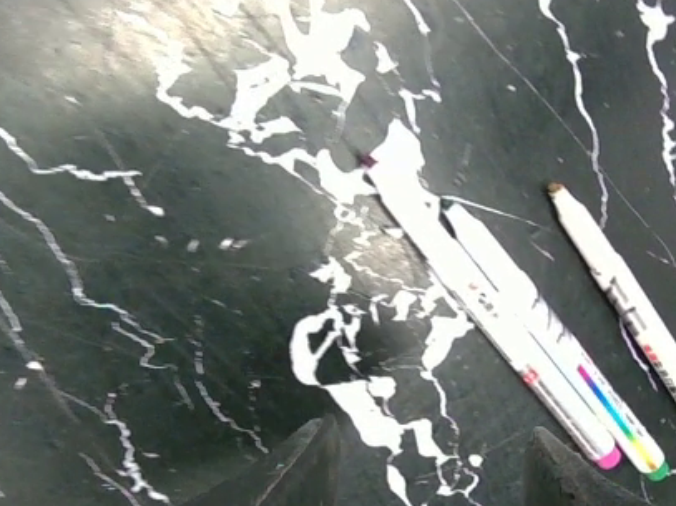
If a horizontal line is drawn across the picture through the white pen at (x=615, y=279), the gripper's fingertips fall below it.
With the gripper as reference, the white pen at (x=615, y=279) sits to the right.
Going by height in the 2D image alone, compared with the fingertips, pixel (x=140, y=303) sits higher.
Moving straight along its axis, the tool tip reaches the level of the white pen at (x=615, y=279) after 2.5 inches.
